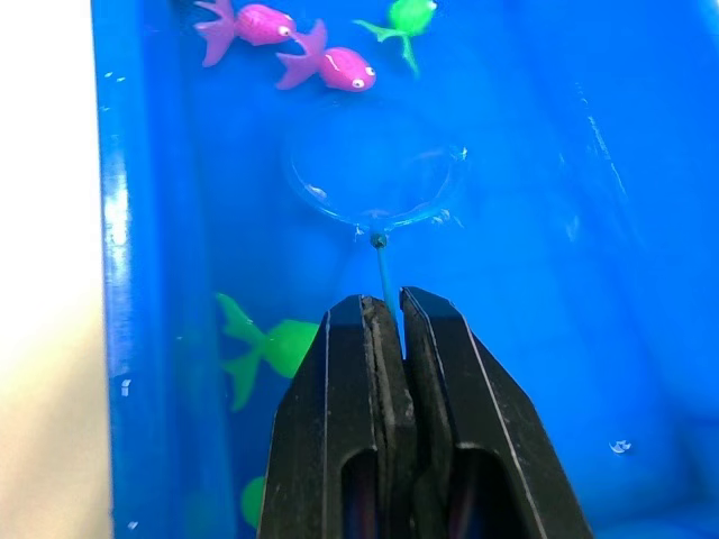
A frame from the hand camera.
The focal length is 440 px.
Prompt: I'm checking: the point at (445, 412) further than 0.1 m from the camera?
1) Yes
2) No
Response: 2

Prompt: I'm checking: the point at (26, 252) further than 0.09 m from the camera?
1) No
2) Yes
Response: 2

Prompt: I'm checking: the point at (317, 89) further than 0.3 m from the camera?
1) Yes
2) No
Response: 2

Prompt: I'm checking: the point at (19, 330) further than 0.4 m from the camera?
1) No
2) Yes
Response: 1

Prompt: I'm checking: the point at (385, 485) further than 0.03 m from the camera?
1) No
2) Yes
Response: 2

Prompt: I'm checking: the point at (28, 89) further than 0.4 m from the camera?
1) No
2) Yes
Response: 1

